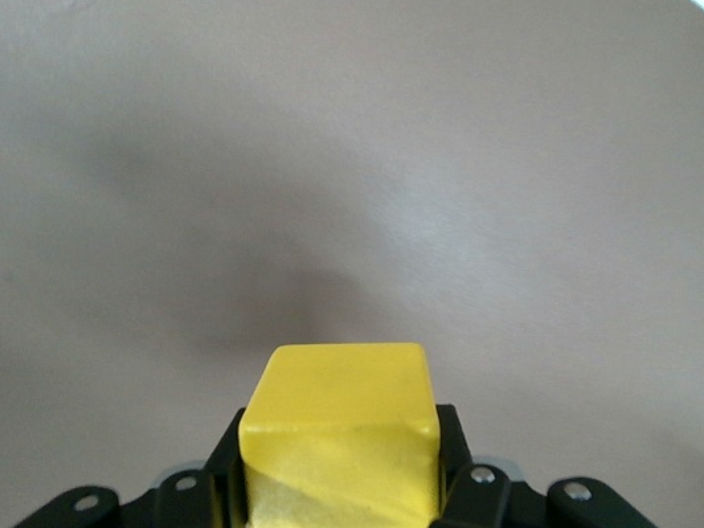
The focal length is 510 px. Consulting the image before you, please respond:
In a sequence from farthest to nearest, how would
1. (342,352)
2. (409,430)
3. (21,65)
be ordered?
1. (21,65)
2. (342,352)
3. (409,430)

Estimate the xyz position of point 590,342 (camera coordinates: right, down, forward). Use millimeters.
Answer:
(133, 43, 279)

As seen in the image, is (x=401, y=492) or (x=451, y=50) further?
(x=451, y=50)

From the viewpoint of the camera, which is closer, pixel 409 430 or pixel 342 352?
pixel 409 430

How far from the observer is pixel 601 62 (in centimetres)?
25.9

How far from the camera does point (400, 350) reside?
168 mm

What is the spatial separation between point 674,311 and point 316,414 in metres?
0.240

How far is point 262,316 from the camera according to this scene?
0.897 ft

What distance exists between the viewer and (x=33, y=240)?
26.6 centimetres

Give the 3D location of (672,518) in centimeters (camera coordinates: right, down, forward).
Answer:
(18.8, 14.9, 29.3)

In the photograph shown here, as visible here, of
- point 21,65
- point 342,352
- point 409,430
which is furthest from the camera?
point 21,65

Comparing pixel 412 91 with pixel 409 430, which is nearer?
pixel 409 430

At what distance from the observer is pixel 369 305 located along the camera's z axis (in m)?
0.274

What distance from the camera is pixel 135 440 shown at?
27.9 centimetres

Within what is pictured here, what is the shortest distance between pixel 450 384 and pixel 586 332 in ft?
0.266

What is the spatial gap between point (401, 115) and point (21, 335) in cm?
22.5

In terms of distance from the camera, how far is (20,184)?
0.262m

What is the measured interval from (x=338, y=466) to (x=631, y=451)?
23.7cm

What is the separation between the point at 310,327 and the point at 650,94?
0.221m

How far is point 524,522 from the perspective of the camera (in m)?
0.106

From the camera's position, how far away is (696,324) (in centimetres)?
27.9

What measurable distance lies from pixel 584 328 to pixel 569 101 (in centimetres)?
12.4

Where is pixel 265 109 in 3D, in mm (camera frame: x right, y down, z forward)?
(-44, -79, 260)
